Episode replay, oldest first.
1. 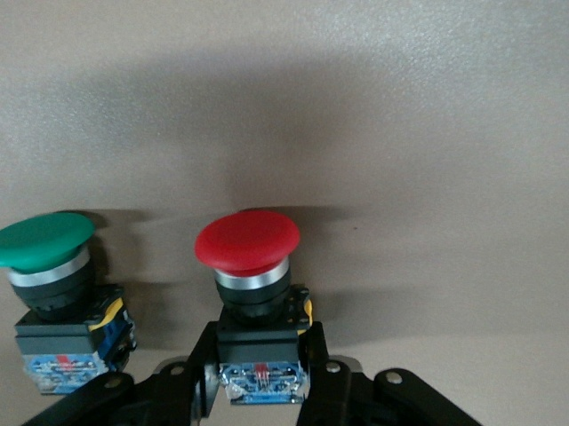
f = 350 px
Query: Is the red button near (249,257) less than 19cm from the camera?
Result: yes
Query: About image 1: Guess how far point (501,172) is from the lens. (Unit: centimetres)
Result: 13.3cm
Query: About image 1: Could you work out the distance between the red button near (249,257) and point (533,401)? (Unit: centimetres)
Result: 17.0cm
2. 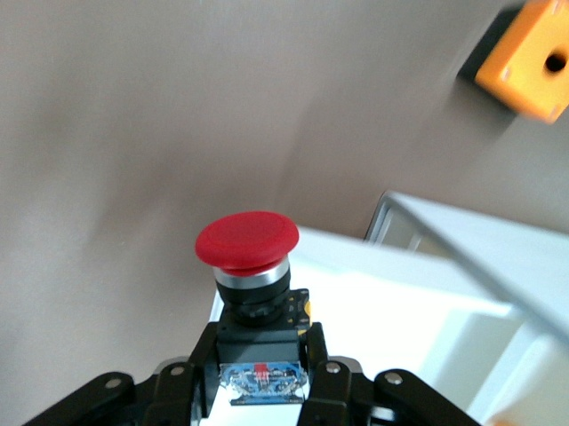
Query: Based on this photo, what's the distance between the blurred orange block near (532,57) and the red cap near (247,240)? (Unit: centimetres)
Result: 31.3cm
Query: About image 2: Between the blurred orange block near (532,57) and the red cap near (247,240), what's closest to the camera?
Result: the red cap
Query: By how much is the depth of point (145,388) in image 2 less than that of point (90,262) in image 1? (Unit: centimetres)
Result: 3.8cm
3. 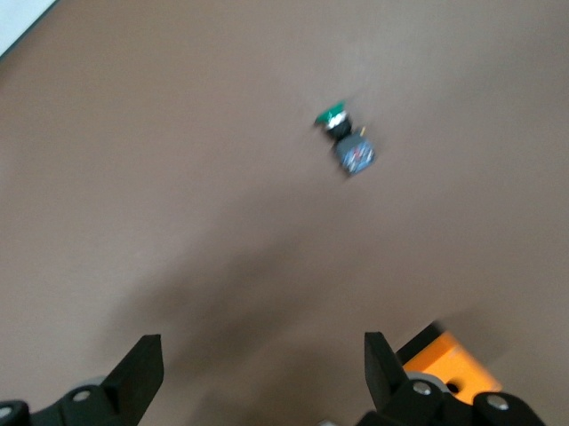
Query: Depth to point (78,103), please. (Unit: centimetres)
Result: 42.4cm
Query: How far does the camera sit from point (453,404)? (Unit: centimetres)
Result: 10.2cm
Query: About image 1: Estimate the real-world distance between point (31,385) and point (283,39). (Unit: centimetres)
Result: 23.2cm
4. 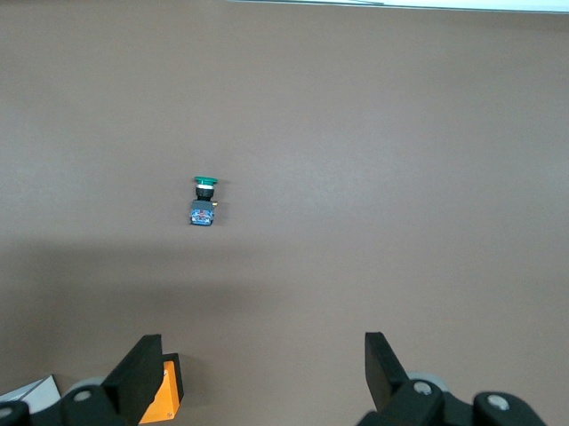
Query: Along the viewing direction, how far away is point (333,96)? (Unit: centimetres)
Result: 58.5cm
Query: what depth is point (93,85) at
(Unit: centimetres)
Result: 56.3cm
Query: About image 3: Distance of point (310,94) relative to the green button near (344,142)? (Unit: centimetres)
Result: 7.4cm
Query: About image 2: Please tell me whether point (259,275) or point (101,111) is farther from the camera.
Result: point (101,111)
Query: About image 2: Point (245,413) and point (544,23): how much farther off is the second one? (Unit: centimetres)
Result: 5.1cm
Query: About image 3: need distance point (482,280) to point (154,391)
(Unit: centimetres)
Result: 42.8cm
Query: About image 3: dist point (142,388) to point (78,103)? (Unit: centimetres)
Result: 41.4cm
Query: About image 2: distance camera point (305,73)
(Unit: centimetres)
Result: 33.4cm
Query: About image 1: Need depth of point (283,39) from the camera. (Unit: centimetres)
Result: 12.2cm
